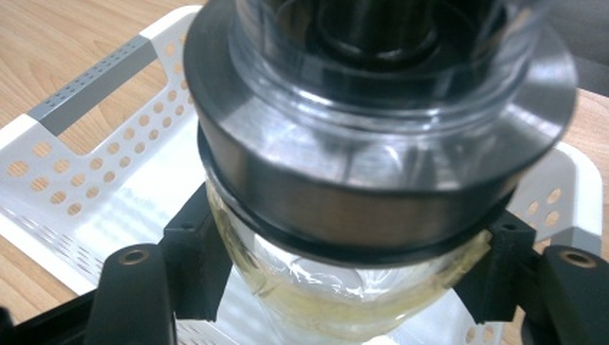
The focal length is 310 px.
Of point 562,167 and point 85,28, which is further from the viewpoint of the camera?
point 85,28

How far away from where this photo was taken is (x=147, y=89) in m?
0.277

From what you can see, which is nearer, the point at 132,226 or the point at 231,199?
the point at 231,199

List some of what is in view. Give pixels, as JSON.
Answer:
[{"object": "grey metal lid", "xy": [374, 178]}, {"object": "clear glass jar", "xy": [338, 288]}]

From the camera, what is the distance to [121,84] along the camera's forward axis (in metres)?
0.191

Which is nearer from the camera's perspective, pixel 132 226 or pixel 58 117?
pixel 58 117

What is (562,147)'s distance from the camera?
6.08 inches

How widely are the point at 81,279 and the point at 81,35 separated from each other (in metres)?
0.303

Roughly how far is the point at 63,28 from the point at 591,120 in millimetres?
504

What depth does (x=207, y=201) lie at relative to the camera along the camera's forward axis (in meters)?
0.081

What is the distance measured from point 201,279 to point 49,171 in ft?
0.521

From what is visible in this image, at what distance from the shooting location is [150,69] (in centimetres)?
29.0

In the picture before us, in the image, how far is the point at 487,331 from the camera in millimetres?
154

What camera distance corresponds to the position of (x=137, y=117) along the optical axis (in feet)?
0.690

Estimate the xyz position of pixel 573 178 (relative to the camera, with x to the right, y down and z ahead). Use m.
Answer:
(0.128, 0.003, 0.147)

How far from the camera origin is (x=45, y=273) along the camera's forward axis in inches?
7.54

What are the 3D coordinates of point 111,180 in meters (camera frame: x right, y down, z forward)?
(-0.131, 0.006, 0.212)

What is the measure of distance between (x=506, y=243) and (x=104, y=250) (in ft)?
0.713
